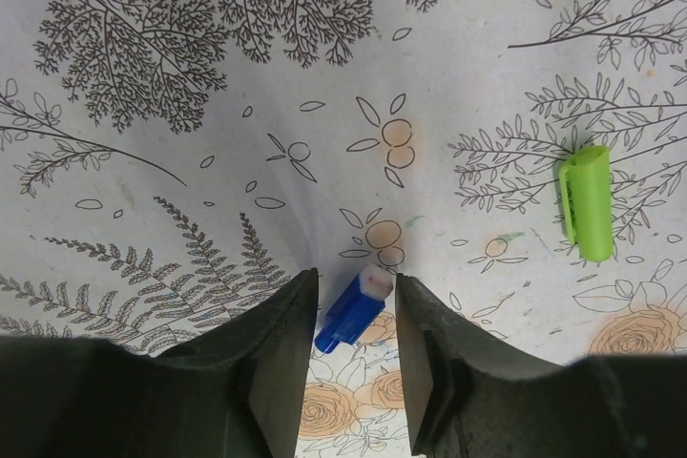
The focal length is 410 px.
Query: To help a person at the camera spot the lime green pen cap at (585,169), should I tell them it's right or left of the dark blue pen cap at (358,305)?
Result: right
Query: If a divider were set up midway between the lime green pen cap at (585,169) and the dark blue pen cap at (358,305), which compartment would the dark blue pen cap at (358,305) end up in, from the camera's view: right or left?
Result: left
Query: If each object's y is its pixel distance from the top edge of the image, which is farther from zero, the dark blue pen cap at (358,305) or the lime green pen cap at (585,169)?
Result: the dark blue pen cap
